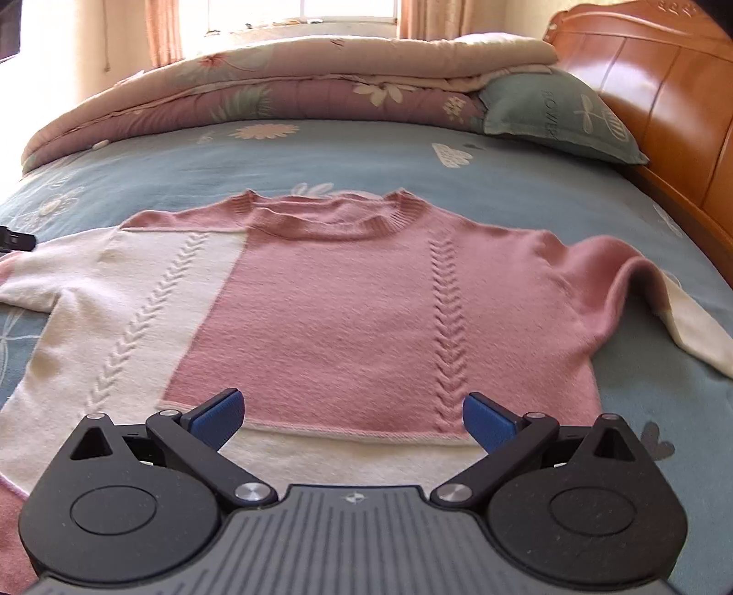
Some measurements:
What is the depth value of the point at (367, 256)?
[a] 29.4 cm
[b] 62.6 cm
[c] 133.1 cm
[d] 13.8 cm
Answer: a
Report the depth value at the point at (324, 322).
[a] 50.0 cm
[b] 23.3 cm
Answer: b
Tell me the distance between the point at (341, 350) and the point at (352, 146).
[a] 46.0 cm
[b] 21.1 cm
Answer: a
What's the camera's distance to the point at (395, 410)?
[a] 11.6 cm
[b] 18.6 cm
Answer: b
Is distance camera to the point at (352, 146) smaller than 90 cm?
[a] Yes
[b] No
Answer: a
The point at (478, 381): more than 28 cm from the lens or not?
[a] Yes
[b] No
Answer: b
